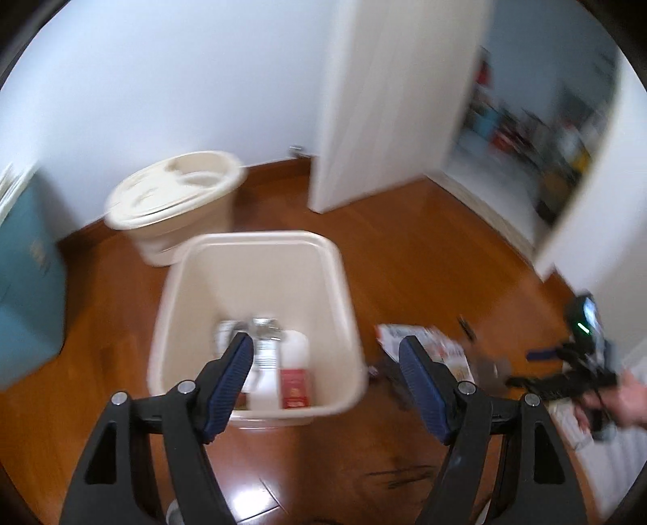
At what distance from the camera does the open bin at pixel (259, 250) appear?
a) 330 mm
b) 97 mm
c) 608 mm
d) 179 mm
a)
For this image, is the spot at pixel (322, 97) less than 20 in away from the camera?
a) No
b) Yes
a)
